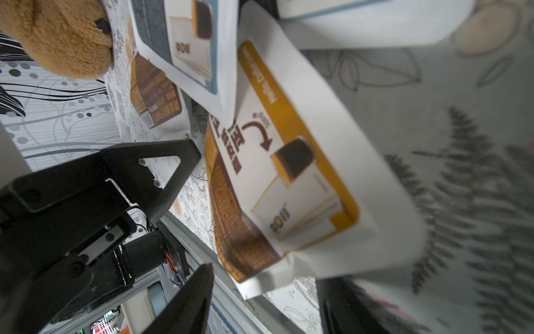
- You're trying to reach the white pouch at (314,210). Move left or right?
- Right
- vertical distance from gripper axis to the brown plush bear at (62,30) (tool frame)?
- 5.1 inches up
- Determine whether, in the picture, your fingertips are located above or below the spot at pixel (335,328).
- Above
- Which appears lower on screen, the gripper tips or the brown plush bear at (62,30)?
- The gripper tips
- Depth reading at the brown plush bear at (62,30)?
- 10.3 inches
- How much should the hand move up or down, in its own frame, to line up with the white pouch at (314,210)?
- 2.1 inches up
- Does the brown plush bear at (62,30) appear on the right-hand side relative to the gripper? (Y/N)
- N
